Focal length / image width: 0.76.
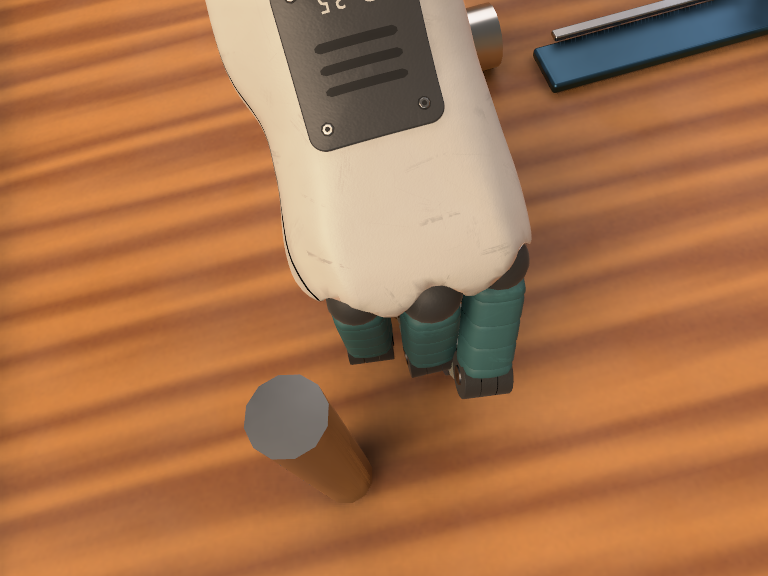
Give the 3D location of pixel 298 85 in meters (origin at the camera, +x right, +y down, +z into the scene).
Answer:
(-0.020, -0.049, 0.142)

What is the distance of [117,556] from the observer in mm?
216

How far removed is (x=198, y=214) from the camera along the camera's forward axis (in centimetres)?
27.8

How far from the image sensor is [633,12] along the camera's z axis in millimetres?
294

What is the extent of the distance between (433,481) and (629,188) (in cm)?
15.4

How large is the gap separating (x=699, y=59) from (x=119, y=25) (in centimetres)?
31.3

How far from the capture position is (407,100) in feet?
0.469

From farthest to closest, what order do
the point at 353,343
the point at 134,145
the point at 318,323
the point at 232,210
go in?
1. the point at 134,145
2. the point at 232,210
3. the point at 318,323
4. the point at 353,343

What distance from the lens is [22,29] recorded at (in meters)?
0.346

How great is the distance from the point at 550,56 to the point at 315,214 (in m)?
0.201

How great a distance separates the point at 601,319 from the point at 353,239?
134 mm

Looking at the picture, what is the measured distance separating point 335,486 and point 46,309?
0.551ft

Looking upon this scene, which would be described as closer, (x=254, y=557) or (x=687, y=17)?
(x=254, y=557)

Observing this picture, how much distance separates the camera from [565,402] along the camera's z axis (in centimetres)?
22.6

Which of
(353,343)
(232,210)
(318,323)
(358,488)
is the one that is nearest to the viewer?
(353,343)

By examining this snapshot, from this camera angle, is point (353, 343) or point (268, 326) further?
point (268, 326)

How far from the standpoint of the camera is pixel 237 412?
23.5 centimetres

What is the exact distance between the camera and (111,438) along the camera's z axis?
235 millimetres

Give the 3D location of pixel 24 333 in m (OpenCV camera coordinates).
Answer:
(-0.157, 0.020, 0.259)

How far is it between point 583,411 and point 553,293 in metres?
0.050

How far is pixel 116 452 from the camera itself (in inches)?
9.16

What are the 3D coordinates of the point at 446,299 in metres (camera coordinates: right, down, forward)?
(0.016, 0.003, 0.154)

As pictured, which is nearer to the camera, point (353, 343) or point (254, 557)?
point (353, 343)
